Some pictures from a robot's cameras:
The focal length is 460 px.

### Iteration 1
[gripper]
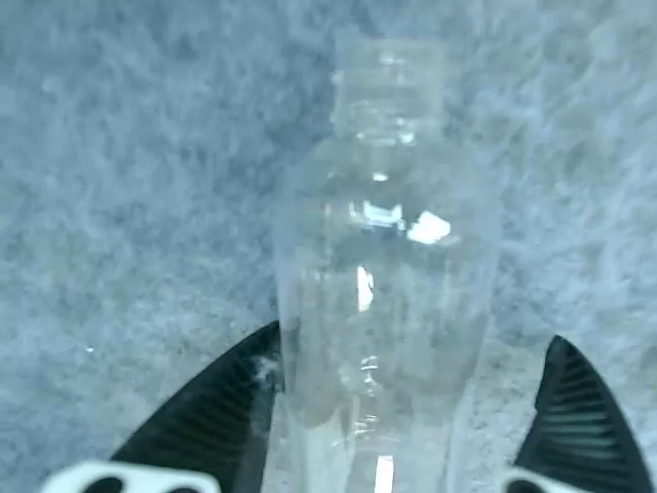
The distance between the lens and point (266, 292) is 11.9 centimeters.
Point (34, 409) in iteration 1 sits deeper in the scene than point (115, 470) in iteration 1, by 7.4 centimeters.
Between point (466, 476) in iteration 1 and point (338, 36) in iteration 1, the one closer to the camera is point (338, 36) in iteration 1.

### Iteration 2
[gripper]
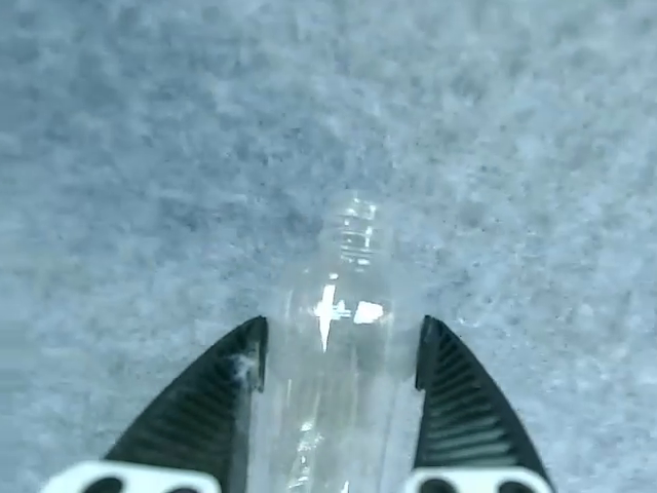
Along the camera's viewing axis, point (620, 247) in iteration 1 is 10.7 centimeters out.
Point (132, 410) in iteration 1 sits 14.2 centimeters from the camera.
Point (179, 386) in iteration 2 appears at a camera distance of 9.6 centimeters.
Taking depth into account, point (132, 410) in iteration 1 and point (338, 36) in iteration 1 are 12.2 centimeters apart.
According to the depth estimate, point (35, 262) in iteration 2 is 13.8 centimeters from the camera.
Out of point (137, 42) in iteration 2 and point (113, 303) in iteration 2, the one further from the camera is point (113, 303) in iteration 2.
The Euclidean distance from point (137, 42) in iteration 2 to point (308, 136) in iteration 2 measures 4.8 centimeters.
